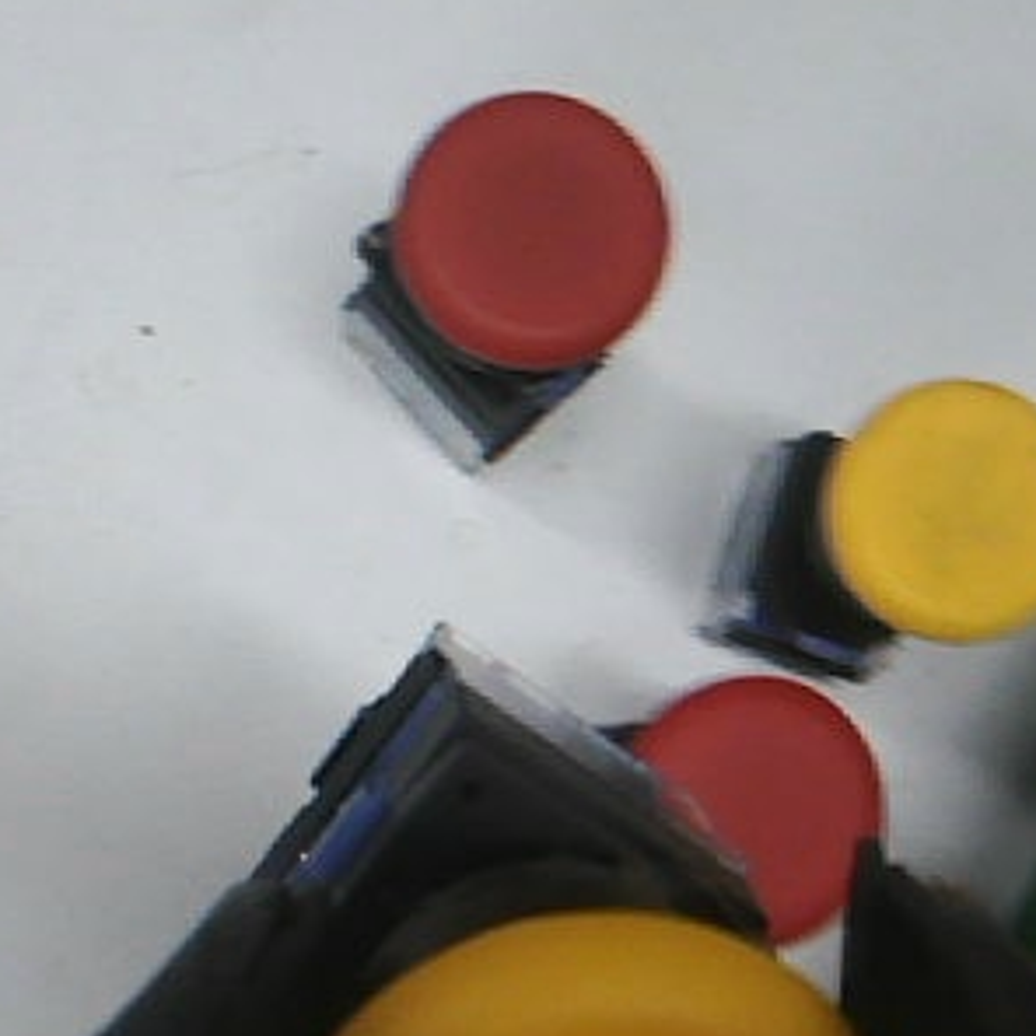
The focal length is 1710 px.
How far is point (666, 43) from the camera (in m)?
0.313
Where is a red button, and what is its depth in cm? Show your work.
Pixel: (533, 218)
Opposite edges: (435, 134), (628, 327)
Size in the image = sqrt((628 - 435)^2 + (327 - 134)^2) = 273 px
True size ≈ 3.6 cm
Distance = focal length * true size / size in the image = 1710 * 3.6 / 273 = 22.5 cm
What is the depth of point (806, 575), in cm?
27.2
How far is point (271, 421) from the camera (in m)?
0.294
